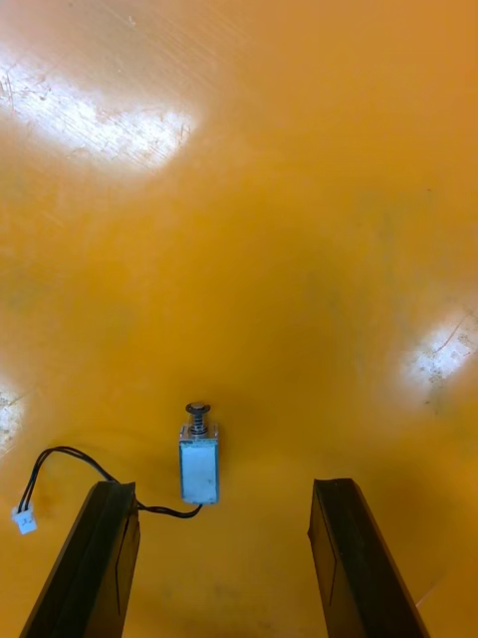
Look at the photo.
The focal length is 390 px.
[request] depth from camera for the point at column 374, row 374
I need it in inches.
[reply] 4.7in
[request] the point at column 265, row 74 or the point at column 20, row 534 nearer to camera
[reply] The point at column 265, row 74
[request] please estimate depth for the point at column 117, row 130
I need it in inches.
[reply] 3.8in
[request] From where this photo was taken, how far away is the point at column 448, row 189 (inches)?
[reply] 4.2in
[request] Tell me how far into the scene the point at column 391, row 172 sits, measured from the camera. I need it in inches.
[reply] 4.1in
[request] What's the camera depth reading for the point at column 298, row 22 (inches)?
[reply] 3.6in
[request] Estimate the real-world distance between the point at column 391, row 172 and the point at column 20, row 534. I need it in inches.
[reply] 6.2in
